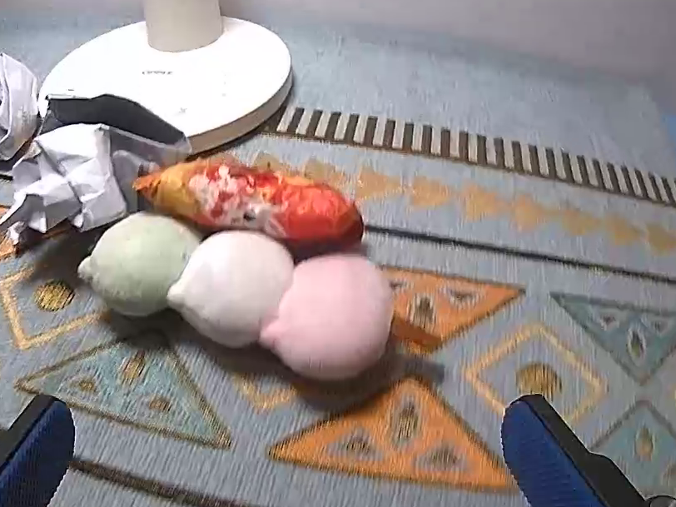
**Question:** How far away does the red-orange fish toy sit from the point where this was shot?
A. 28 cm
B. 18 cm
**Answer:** B

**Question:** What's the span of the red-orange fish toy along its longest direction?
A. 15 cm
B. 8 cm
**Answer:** B

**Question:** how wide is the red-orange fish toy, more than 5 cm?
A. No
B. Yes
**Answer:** A

